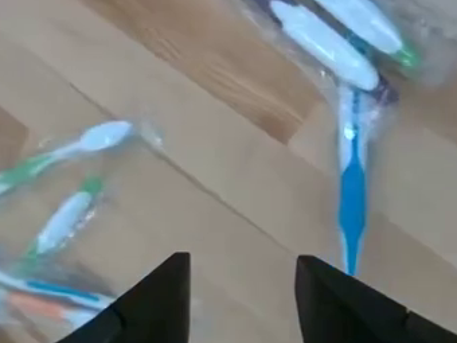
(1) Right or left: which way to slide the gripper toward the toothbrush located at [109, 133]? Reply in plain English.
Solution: Easy: left.
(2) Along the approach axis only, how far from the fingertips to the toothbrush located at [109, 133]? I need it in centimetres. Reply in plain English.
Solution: I'd say 16.0 cm.
